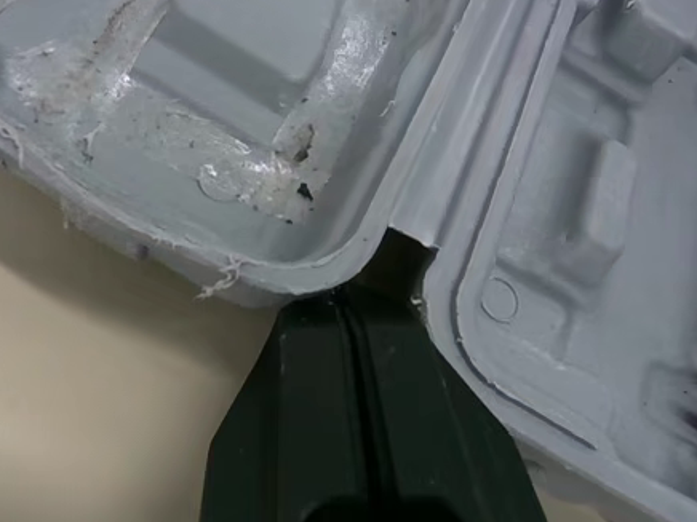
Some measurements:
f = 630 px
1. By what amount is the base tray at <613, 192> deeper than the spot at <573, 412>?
about 0.025 m
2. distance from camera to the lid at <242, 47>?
about 0.106 m
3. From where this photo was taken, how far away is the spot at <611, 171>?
about 0.118 m
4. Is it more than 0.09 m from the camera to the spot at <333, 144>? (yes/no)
yes
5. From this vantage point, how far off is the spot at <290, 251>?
about 0.097 m
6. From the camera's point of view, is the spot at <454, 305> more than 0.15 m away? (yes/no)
no
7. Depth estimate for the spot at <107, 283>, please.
about 0.094 m
